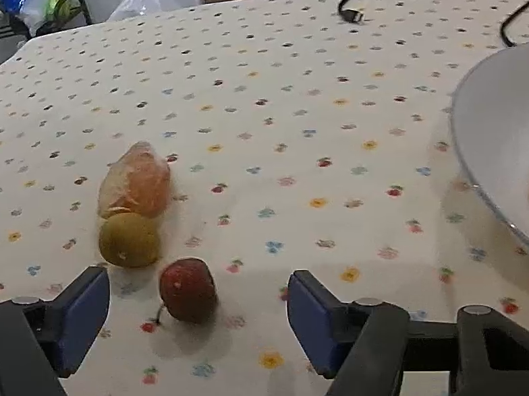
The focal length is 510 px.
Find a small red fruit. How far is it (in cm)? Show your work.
Location: (187, 289)
Edge pixels: (161, 299), (215, 285)
Size in pixels = sqrt((215 - 161)^2 + (299 - 285)^2) = 56 px
Real size ≈ 2.1 cm
Depth = focal length * real size / size in pixels = 510 * 2.1 / 56 = 19.1 cm
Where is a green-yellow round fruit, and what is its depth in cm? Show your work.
Location: (130, 239)
Edge pixels: (97, 240), (160, 240)
Size in pixels = 160 - 97 = 63 px
Real size ≈ 2.8 cm
Depth = focal length * real size / size in pixels = 510 * 2.8 / 63 = 22.7 cm
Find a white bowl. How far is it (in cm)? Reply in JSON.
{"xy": [493, 91], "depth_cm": 21.6}
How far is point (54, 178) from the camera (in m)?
0.301
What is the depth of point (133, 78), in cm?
40.0
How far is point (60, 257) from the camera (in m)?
0.239
